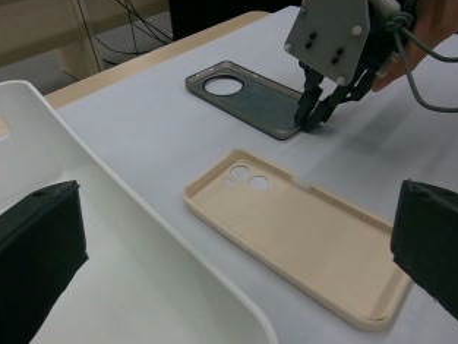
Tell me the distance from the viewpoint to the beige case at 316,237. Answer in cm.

around 23.4cm

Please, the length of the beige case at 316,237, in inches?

around 6.7in

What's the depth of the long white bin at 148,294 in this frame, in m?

around 0.209m

